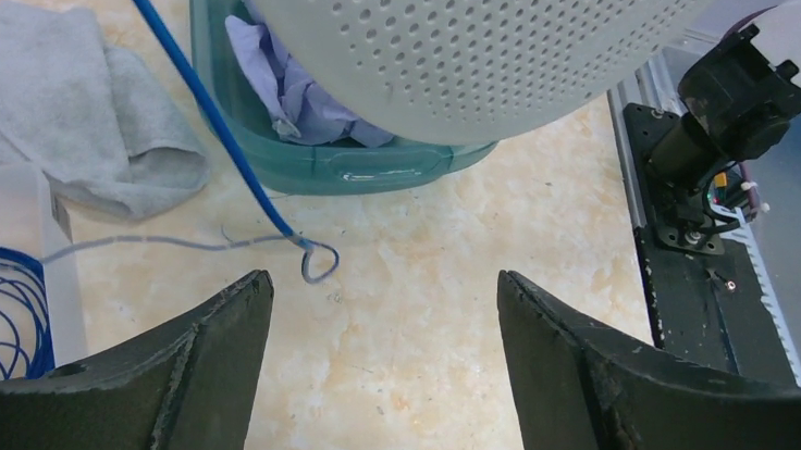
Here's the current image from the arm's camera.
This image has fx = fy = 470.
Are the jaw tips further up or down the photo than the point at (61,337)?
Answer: The jaw tips are further up in the photo.
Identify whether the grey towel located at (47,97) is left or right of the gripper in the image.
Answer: The answer is left.
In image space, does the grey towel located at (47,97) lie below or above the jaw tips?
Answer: The grey towel located at (47,97) appears above the jaw tips in the photo.
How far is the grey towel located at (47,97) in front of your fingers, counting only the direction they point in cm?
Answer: 21.5 centimetres more.
